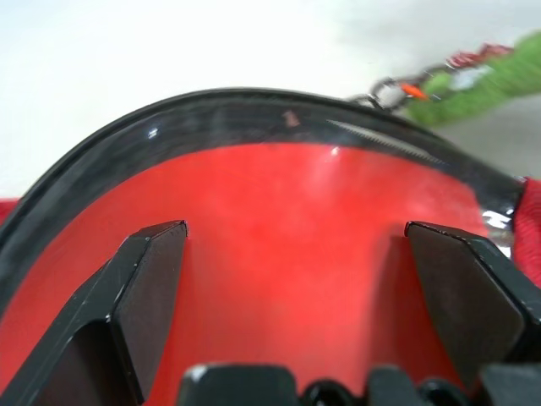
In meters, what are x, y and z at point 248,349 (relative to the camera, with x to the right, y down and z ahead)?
(-0.006, 0.039, 0.089)

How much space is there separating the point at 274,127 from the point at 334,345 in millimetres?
79

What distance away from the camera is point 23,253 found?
0.330ft

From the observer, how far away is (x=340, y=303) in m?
0.095

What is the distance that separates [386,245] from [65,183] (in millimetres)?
108

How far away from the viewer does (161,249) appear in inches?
3.21

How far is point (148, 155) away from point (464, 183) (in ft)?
0.368

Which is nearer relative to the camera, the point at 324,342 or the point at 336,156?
the point at 324,342

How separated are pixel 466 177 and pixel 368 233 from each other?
41 mm

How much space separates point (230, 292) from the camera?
0.316ft

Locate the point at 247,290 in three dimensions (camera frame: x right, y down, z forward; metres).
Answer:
(-0.007, 0.025, 0.097)

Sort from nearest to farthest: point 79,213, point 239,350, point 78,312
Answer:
point 78,312, point 239,350, point 79,213

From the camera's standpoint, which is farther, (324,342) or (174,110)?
(174,110)

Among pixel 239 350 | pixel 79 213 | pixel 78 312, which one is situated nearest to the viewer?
pixel 78 312

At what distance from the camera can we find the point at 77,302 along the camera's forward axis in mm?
60

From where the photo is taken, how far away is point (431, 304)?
0.087 meters

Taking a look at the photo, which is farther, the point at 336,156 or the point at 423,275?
the point at 336,156

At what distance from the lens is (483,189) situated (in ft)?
0.360

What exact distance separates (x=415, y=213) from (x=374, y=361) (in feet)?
0.162

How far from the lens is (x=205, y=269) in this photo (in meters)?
0.100

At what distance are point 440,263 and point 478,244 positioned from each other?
0.040 feet

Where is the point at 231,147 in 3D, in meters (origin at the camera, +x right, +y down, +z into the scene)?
(-0.015, -0.022, 0.127)

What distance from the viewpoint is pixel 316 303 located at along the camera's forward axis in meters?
0.095
